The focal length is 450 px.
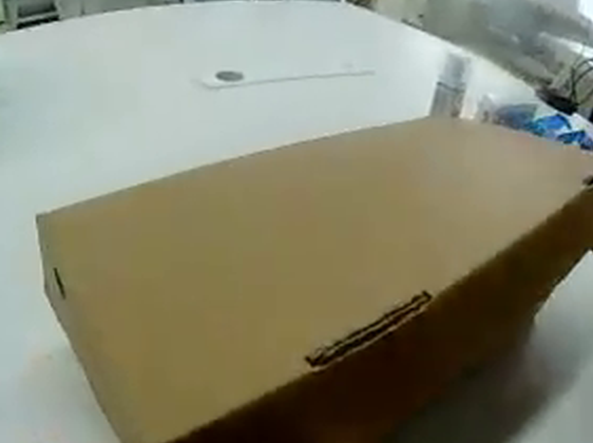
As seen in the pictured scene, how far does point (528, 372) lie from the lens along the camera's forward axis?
0.265 metres

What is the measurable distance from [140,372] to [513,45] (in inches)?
126.74

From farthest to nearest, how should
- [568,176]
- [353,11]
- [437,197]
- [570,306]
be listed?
[353,11] > [570,306] > [568,176] > [437,197]

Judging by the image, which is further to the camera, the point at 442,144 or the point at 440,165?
the point at 442,144

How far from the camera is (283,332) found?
101 mm

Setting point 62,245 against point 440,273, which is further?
point 62,245

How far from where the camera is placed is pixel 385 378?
0.361 ft

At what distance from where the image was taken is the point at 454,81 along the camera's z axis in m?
0.436

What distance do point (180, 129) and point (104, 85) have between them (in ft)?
0.605

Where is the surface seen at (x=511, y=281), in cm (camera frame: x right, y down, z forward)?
(8.0, 2.0, 15.0)

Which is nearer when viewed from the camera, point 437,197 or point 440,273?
point 440,273

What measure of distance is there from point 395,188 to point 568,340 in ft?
0.768

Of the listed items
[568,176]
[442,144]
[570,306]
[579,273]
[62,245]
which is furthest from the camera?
[579,273]

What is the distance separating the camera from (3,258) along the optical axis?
27.9 centimetres

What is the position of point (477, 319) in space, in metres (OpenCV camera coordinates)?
(0.062, 0.032, 0.140)

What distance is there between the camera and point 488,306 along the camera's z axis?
143 millimetres

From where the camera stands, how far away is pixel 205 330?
0.334 ft

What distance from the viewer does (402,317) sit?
0.353ft

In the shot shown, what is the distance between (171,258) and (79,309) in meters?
0.032

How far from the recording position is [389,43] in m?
0.898

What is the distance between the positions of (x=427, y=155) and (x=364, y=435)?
0.144 m

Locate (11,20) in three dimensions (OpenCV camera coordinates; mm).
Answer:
(-1843, -1431, 2334)

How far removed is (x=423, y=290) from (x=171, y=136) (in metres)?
0.382
